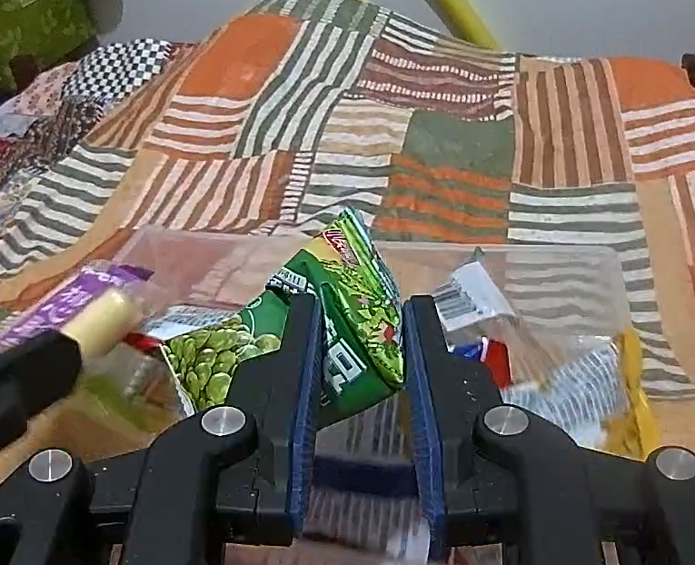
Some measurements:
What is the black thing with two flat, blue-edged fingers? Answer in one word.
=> Gripper
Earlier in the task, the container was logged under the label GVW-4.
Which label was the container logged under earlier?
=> It was logged under the label GVW-4.
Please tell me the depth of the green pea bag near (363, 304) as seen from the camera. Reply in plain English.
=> 0.126 m.
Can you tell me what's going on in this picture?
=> A black two-fingered gripper is holding green snack packets above a clear plastic container of other packets, with a patchwork cloth behind it.
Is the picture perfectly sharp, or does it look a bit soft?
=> It looks a bit soft, with some blur in places.
